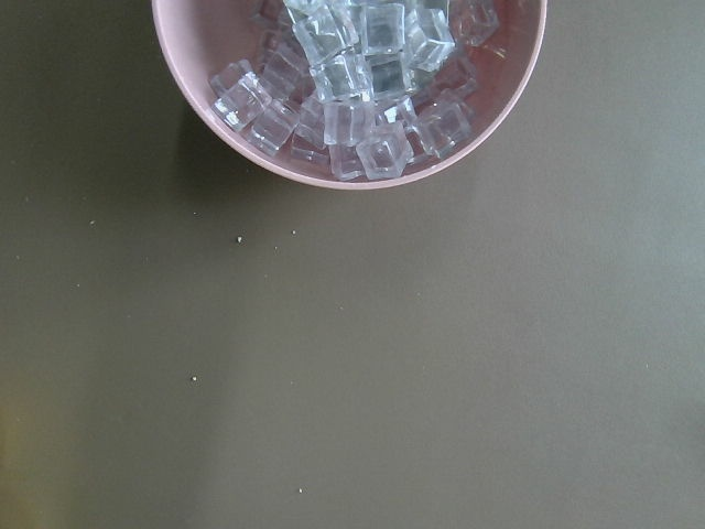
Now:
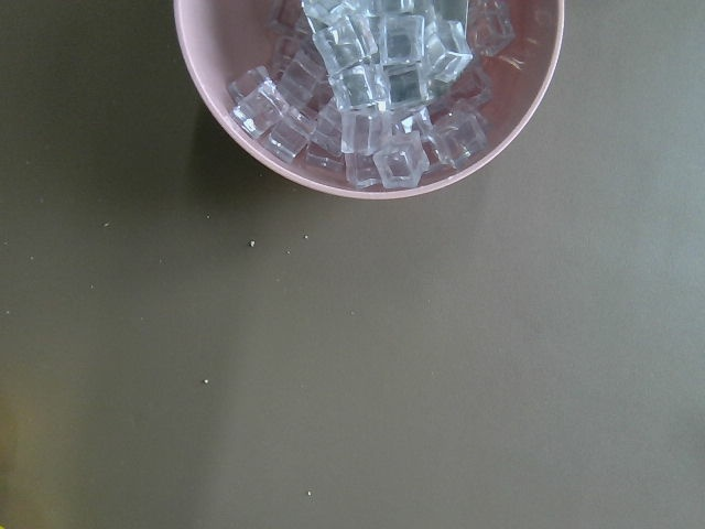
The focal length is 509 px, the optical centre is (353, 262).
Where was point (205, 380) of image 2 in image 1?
[193, 378]
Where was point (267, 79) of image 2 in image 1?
[249, 72]
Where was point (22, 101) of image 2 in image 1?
[7, 101]
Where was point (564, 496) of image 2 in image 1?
[560, 490]
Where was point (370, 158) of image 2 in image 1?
[353, 149]
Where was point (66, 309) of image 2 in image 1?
[54, 308]
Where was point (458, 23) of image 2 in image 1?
[440, 12]
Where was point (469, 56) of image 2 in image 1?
[451, 44]
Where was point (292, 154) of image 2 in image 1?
[275, 147]
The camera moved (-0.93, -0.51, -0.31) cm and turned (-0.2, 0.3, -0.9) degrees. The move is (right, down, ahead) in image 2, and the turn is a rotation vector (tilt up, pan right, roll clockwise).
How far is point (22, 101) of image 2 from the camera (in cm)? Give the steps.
Match in image 1: (7, 101)
Lens distortion: small
Without the rotation = (7, 101) rotated by (0.2, -0.3, 0.9) degrees = (5, 93)
Disparity in x = 5 - 22 = -17 px
Pixels from centre = 5 - 353 = -348 px
Depth = (focal length · move right - pixels from centre · move ahead) / disparity = (509 · (-0.93) - (-348) · (-0.31)) / (-17) = (-473.37 - 107.88) / (-17) = -581.25 / (-17) = 34.2 cm
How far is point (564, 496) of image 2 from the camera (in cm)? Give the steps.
Match in image 1: (560, 490)
Lens distortion: small
Without the rotation = (560, 490) rotated by (0.2, -0.3, 0.9) degrees = (553, 491)
Disparity in x = 553 - 564 = -11 px
Pixels from centre = 553 - 353 = 200 px
Depth = (focal length · move right - pixels from centre · move ahead) / disparity = (509 · (-0.93) - 200 · (-0.31)) / (-11) = (-473.37 - (-62)) / (-11) = -411.37 / (-11) = 37.4 cm
